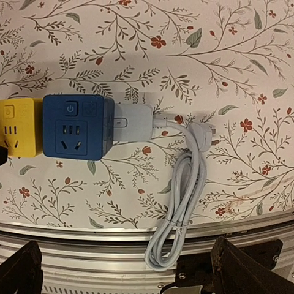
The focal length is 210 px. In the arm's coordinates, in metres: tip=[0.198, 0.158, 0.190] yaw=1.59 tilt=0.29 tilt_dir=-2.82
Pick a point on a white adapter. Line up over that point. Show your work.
White adapter: pixel (132, 122)
Going straight down, the gripper lands at: (137, 164)
Error right in the picture ≈ -0.005 m
Error up in the picture ≈ 0.055 m
Picture right, in the arm's axes = (cos(yaw), sin(yaw)) = (cos(1.59), sin(1.59)) = (-0.019, 1.000)
Picture up, in the arm's axes = (-sin(yaw), cos(yaw)) = (-1.000, -0.019)
Move = error right × picture right + error up × picture up = -0.005 × (-0.019, 1.000) + 0.055 × (-1.000, -0.019) = (-0.055, -0.006) m
New position = tip + move = (0.198, 0.158) + (-0.055, -0.006) = (0.143, 0.152) m
Distance to move = √((-0.055)² + (-0.006)²) = 0.055 m
Lined up before moving (within 0.02 m)? 0.055 ≥ 0.02, so no
